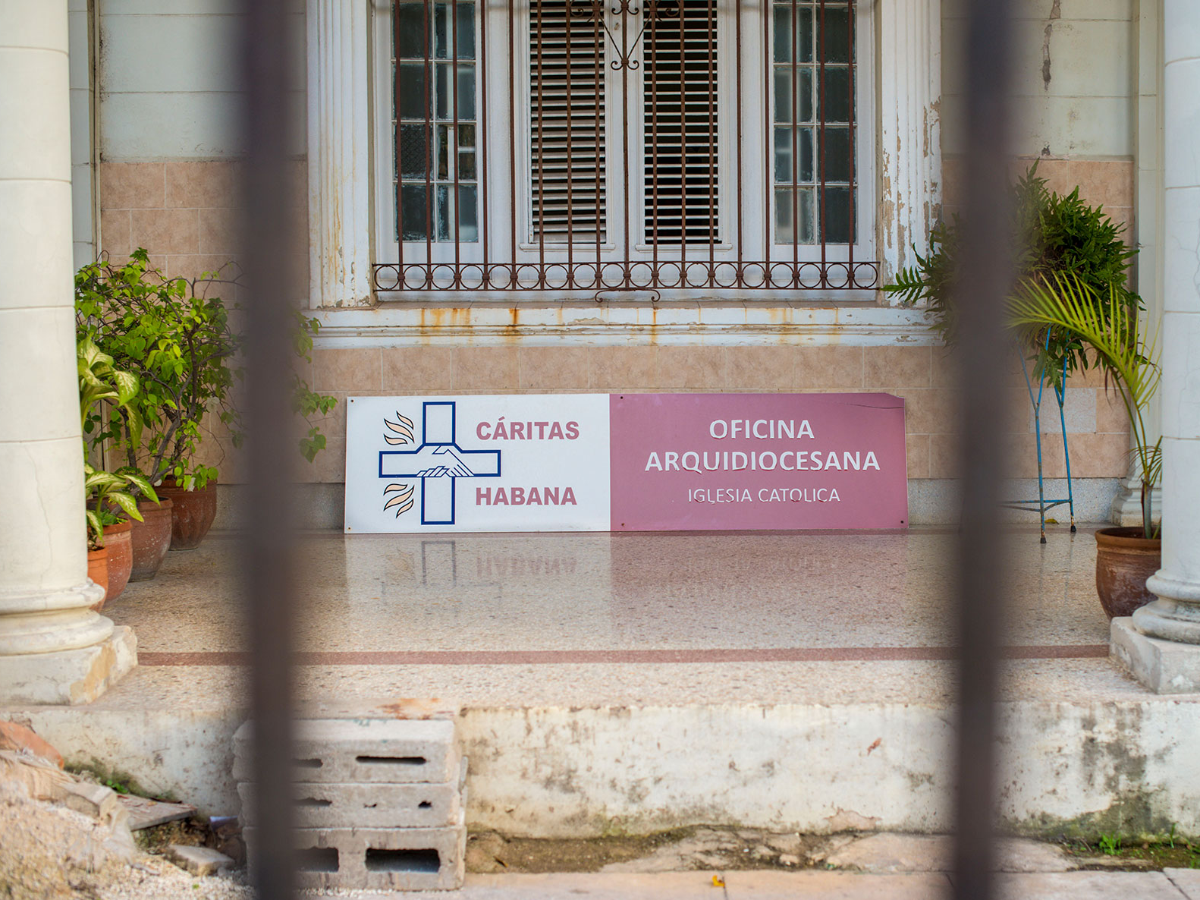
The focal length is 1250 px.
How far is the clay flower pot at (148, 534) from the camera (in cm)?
548.8
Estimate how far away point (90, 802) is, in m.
3.188
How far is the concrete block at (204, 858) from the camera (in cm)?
322.9
